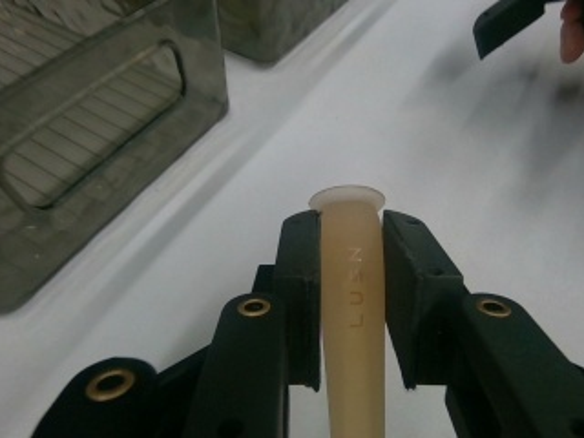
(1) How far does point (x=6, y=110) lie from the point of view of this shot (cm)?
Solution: The camera is 12.0 centimetres from point (x=6, y=110).
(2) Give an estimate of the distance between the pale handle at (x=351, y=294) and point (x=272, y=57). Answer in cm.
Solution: I'd say 20.7 centimetres.
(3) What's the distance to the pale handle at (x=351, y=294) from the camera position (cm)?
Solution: 8.0 centimetres or so.
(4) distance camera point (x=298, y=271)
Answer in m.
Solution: I'd say 0.076 metres.
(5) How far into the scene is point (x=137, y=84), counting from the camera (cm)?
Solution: I'd estimate 23.8 centimetres.
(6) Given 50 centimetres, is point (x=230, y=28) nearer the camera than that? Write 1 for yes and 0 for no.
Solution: 1
